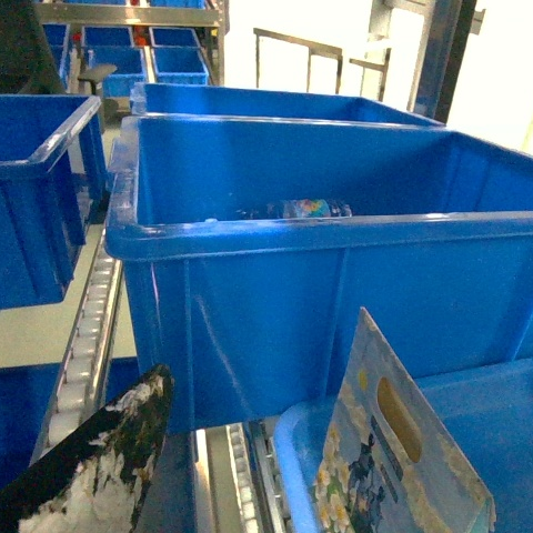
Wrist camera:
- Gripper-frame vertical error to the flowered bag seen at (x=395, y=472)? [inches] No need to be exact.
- You'd move 5 in down.
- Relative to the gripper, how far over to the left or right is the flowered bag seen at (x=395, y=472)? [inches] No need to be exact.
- Roughly 1 in right.
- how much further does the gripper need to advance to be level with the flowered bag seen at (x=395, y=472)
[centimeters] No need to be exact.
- About 6 cm, forward only.
